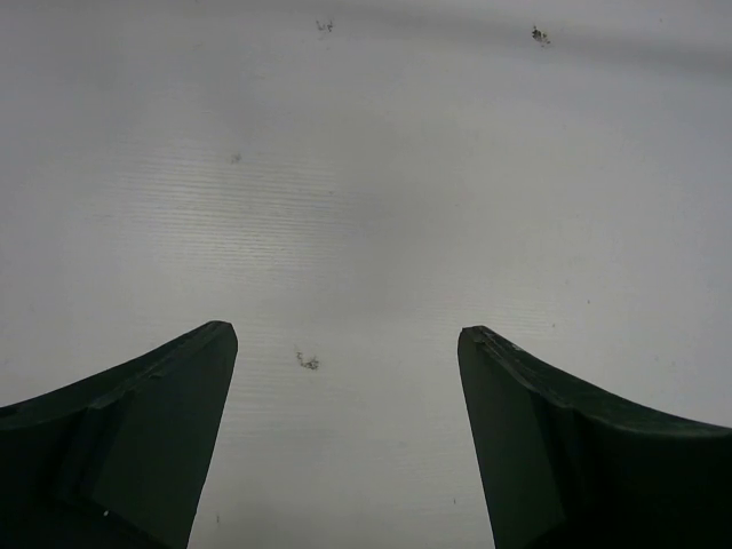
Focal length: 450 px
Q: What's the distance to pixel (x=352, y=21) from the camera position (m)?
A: 0.361 metres
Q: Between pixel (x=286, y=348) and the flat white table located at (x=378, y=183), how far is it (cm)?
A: 14.2 centimetres
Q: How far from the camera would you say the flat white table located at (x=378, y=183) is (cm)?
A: 34.4 centimetres
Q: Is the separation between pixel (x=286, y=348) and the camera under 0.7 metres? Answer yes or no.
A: Yes
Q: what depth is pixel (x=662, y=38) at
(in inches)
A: 16.4 inches
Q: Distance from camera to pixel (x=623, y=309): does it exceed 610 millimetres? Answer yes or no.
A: No
